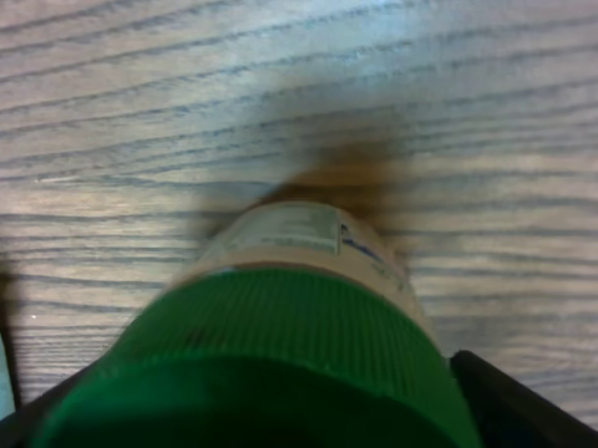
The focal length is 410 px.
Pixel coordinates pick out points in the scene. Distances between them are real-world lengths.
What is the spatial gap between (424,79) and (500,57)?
0.02 metres

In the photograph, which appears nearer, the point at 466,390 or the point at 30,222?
the point at 466,390

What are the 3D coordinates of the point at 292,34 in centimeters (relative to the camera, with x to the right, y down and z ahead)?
(-0.2, -5.3, 11.2)

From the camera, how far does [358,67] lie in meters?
0.11

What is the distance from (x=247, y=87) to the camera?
0.383 ft

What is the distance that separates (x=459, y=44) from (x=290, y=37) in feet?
0.15

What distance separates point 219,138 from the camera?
0.12 m

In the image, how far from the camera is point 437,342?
0.13m

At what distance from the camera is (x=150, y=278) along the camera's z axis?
0.13m

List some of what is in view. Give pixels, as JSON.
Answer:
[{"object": "green-capped bottle", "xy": [264, 349]}]

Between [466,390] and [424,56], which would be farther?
[424,56]

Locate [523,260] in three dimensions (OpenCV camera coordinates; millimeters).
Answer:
(69, 11, 123)

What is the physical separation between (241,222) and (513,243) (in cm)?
8.2

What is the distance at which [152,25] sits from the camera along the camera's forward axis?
0.11 meters

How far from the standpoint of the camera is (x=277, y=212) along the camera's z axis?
0.359 ft

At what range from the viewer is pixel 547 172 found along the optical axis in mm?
116

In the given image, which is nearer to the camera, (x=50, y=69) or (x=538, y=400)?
(x=538, y=400)

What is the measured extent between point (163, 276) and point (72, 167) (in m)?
0.04
